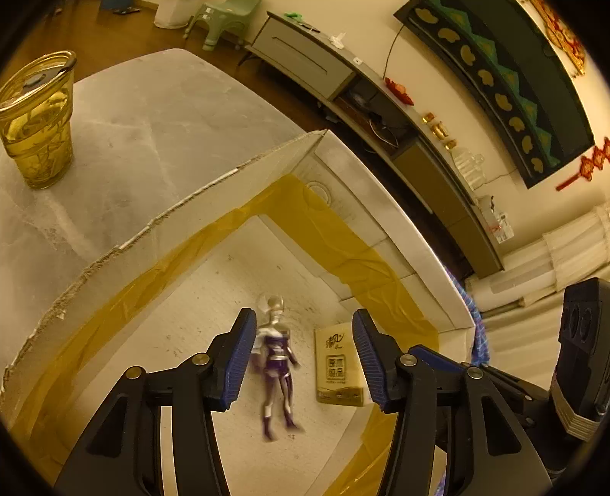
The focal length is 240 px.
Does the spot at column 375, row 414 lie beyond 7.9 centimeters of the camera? yes
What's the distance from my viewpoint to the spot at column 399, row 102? 105.0 centimeters
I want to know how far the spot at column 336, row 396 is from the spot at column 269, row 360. 6.6 centimeters
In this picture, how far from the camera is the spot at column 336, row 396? 16.9 centimeters
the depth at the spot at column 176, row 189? 19.8 centimeters
